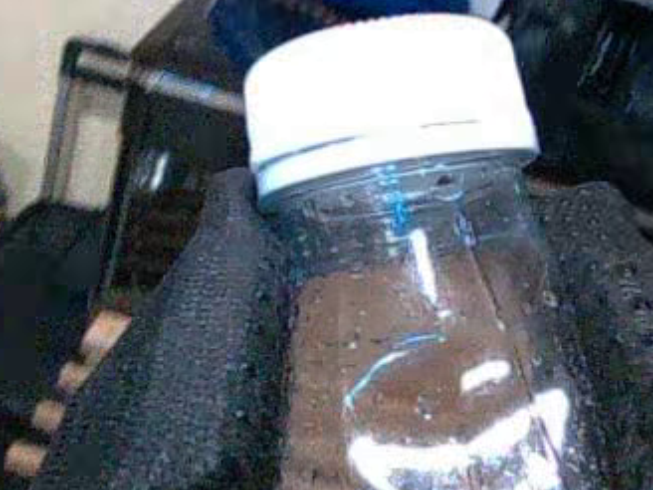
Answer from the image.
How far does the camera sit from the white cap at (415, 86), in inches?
3.1 in
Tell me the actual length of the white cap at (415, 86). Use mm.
30 mm
